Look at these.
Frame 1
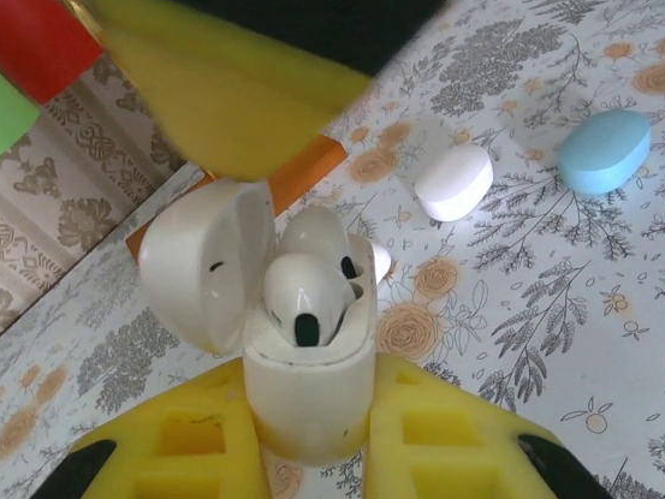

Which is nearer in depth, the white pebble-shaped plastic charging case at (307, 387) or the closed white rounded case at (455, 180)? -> white pebble-shaped plastic charging case
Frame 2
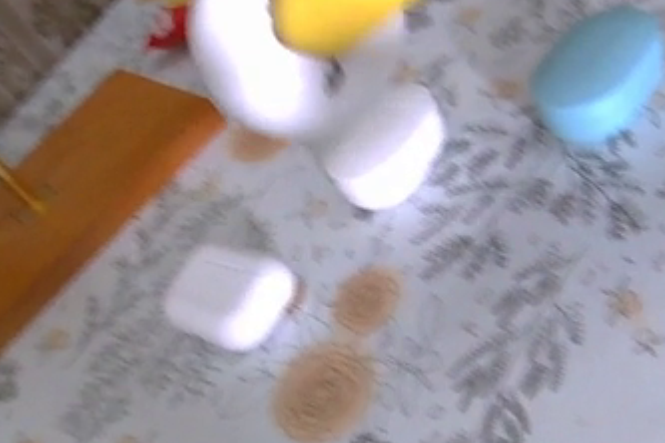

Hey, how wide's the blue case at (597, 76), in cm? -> 4.3
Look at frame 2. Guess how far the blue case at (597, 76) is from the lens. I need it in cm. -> 29.3
